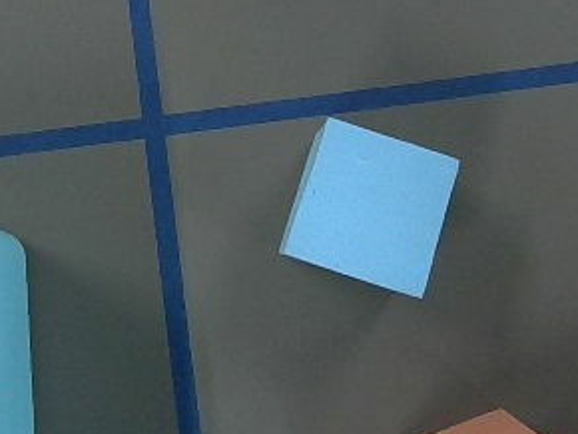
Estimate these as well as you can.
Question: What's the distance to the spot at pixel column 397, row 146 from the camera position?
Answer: 0.383 meters

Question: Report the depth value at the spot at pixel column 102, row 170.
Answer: 0.439 meters

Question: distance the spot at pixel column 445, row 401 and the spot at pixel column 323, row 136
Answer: 0.146 meters

